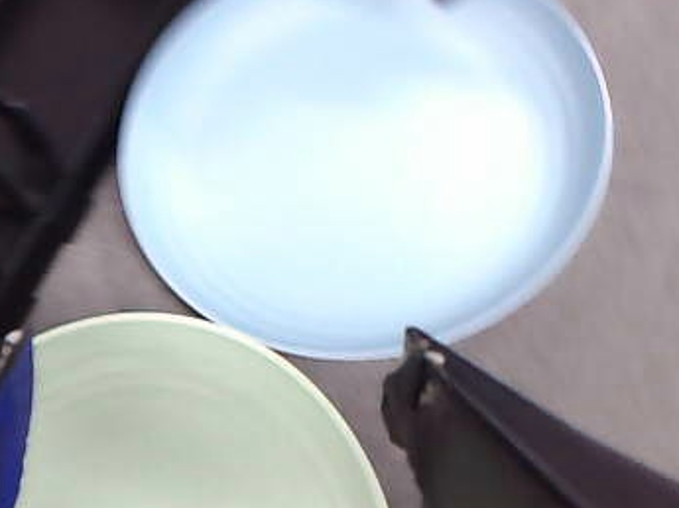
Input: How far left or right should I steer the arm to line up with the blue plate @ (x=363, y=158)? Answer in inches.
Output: Right 2.5 in
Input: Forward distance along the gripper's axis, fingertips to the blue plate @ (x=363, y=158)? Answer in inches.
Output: 10.2 in
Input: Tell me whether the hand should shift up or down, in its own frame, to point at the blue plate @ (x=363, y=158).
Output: Down
